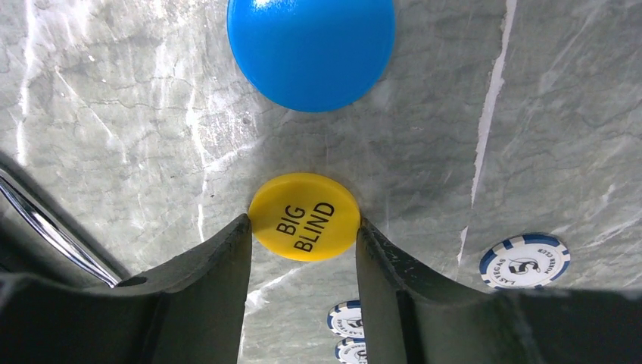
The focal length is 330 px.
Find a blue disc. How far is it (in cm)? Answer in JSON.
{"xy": [310, 45], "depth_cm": 10.0}
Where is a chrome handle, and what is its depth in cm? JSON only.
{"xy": [29, 208], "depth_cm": 15.0}
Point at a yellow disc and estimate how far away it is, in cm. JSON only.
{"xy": [303, 208], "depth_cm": 14.0}
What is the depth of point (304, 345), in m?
0.227
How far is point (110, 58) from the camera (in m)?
0.111
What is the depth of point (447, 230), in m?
0.151
